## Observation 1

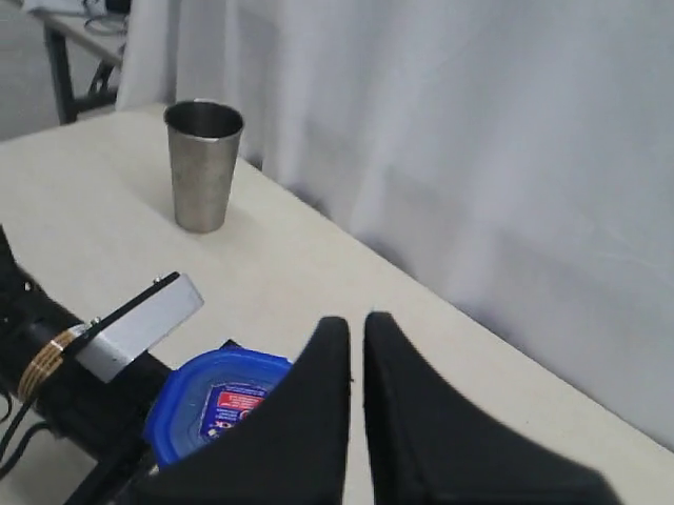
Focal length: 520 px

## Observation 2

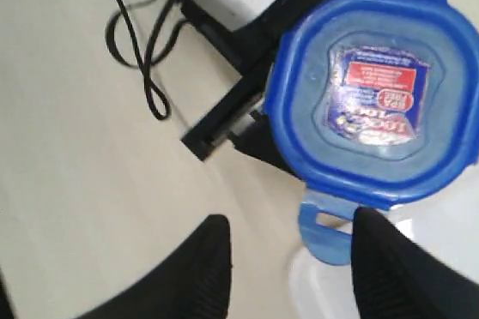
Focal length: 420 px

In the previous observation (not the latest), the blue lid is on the left.
